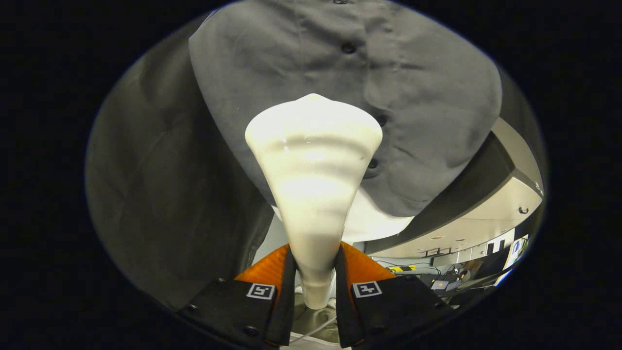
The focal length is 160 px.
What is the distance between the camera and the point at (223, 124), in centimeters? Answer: 21.2 centimeters.
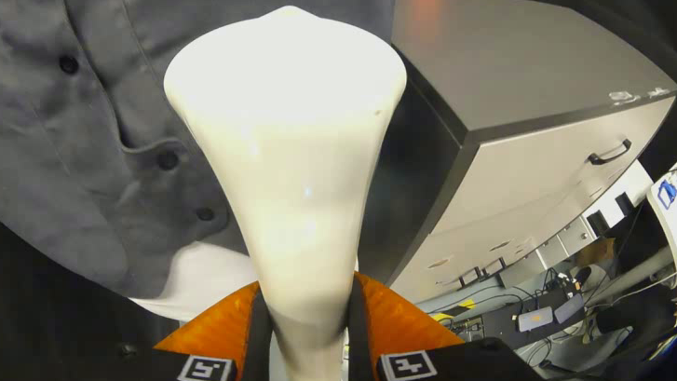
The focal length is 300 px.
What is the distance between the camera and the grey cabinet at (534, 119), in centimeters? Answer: 18.3 centimeters.
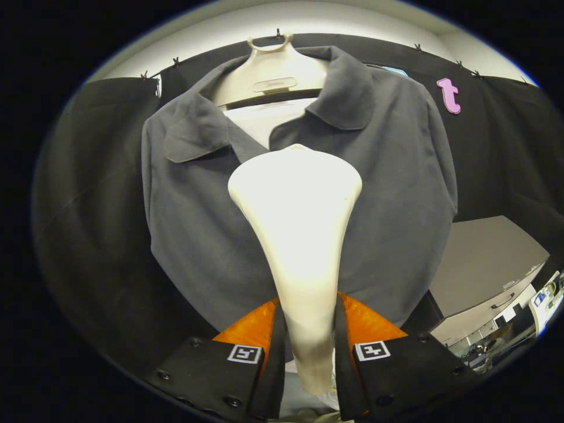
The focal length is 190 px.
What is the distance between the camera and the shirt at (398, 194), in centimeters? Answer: 21.9 centimeters.
